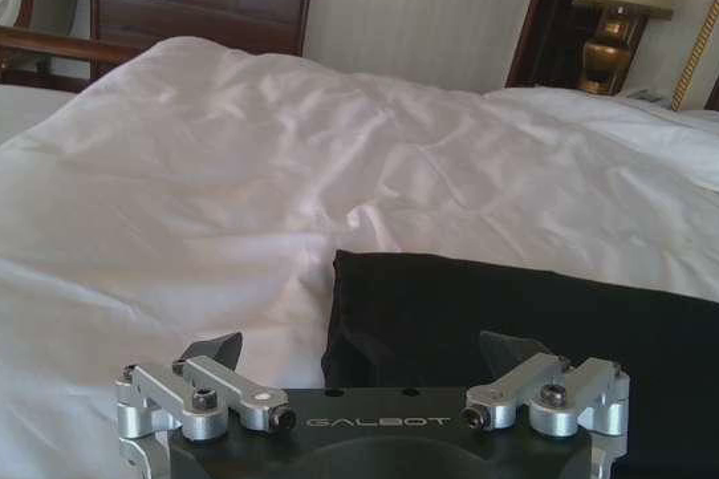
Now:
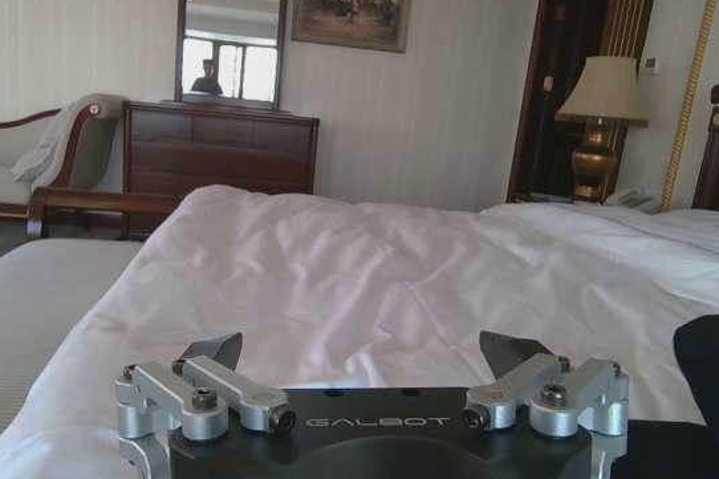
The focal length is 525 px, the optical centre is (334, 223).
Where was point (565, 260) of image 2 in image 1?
[586, 142]
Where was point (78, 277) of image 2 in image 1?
[29, 126]
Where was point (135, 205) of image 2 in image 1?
[102, 53]
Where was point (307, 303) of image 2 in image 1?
[296, 154]
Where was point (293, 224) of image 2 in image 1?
[280, 80]
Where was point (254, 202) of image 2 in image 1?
[235, 57]
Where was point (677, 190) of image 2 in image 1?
[690, 92]
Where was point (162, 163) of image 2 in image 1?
[135, 22]
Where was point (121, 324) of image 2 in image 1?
[55, 148]
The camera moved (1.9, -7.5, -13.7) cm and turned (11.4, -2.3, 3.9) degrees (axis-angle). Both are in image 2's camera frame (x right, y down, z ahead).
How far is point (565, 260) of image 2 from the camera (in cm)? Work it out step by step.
In image 1: (586, 142)
Lens distortion: small
Without the rotation = (586, 142) rotated by (-11.4, 2.3, -3.9) degrees = (606, 229)
Disparity in x = 606 - 565 = 41 px
Pixels from centre = 606 - 334 = 272 px
Depth = (focal length × move right - pixels from centre × move ahead) / disparity = (525 × 1.9 - 272 × (-13.7)) / 41 = (997.5 - (-3726.4)) / 41 = 4723.9 / 41 = 115.2 cm
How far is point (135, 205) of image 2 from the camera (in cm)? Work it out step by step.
In image 1: (102, 53)
Lens distortion: small
Without the rotation = (102, 53) rotated by (-11.4, 2.3, -3.9) degrees = (128, 179)
Disparity in y = 179 - 205 = -26 px
Pixels from centre = 179 - 223 = -44 px
Depth = (focal length × move down - pixels from centre × move ahead) / disparity = (525 × (-7.5) - (-44) × (-13.7)) / (-26) = (-3937.5 - 602.8) / (-26) = -4540.3 / (-26) = 174.6 cm
